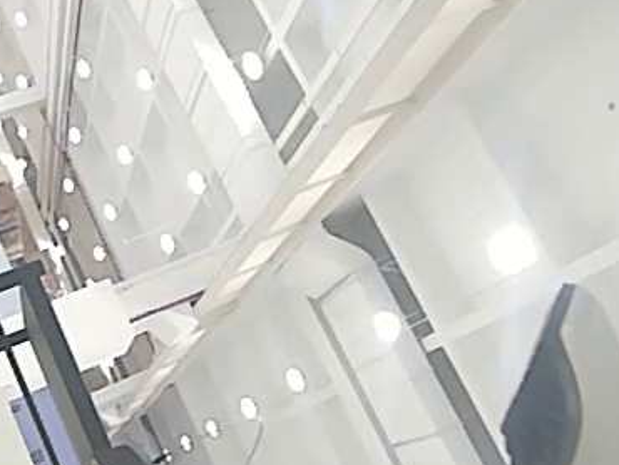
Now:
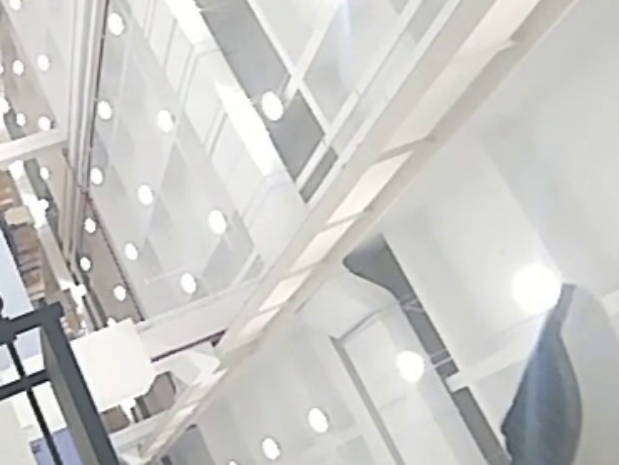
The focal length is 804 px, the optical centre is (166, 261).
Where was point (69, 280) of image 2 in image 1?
[47, 240]
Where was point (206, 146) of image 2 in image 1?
[185, 105]
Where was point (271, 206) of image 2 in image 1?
[251, 167]
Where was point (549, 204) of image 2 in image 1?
[527, 167]
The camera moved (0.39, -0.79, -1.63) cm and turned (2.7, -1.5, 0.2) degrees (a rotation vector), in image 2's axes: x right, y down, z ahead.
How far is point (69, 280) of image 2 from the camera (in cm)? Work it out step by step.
In image 1: (47, 240)
Lens distortion: small
Without the rotation = (47, 240) rotated by (-2.7, 1.5, -0.2) degrees = (68, 278)
Disparity in y = 278 - 280 = -2 px, too small to triangulate
Depth ≈ 605.7 cm
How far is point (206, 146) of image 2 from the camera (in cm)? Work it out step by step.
In image 1: (185, 105)
Lens distortion: small
Without the rotation = (185, 105) rotated by (-2.7, 1.5, -0.2) degrees = (205, 144)
Disparity in y = 144 - 146 = -2 px, too small to triangulate
Depth ≈ 610.1 cm
